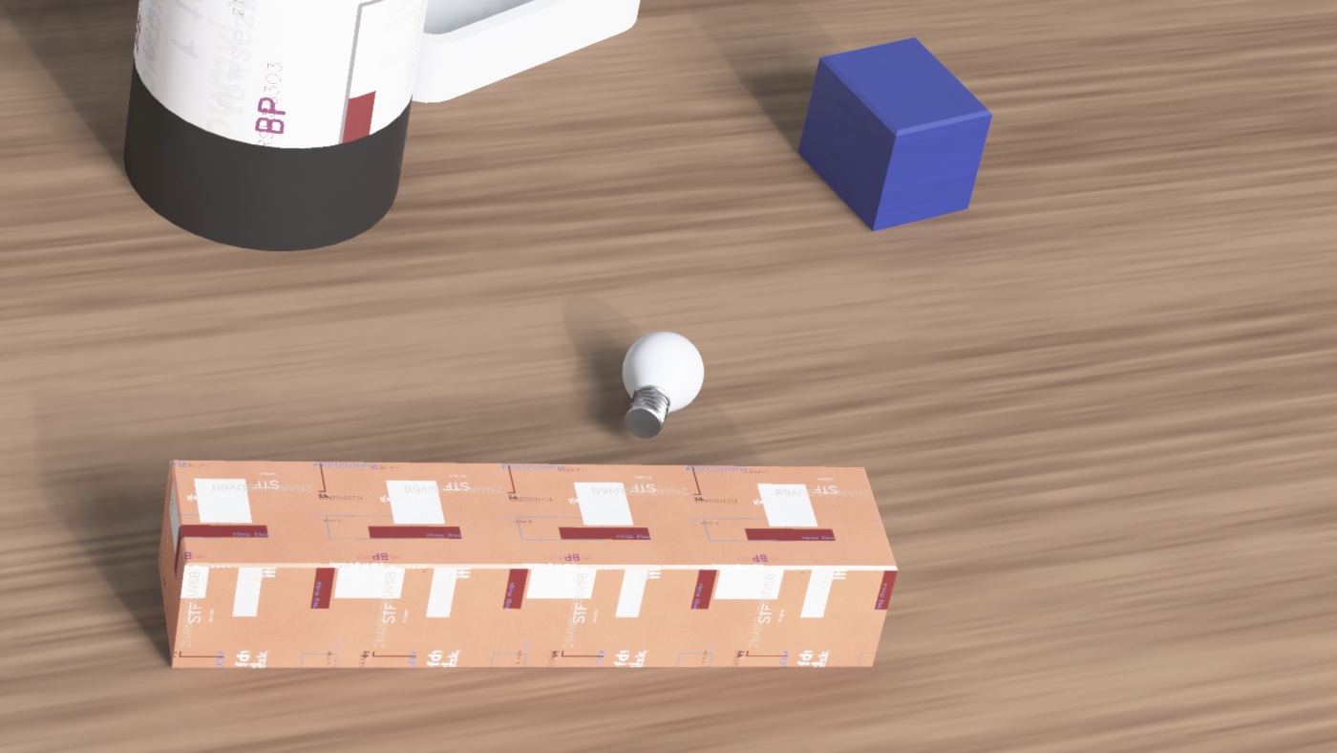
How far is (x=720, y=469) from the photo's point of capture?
1.185m

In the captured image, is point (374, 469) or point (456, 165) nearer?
point (374, 469)

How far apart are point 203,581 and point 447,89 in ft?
0.972

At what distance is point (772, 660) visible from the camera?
1178 mm

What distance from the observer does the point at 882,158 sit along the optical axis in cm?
133.9

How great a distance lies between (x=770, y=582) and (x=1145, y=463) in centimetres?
17.5

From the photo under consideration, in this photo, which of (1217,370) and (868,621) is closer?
(868,621)

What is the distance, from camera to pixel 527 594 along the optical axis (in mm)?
1145

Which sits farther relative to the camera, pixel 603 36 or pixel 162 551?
pixel 603 36

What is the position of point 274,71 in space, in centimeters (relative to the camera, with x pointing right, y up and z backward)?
(-11.9, 9.2, -125.1)

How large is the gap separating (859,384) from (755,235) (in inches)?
3.06

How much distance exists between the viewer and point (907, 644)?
119.8 cm

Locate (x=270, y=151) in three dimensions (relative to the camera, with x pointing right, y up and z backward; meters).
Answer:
(-0.122, 0.069, -1.269)

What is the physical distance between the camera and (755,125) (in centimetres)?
139.2

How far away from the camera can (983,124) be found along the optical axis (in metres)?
1.349

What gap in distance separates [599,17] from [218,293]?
0.663 feet

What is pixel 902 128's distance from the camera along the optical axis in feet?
4.368
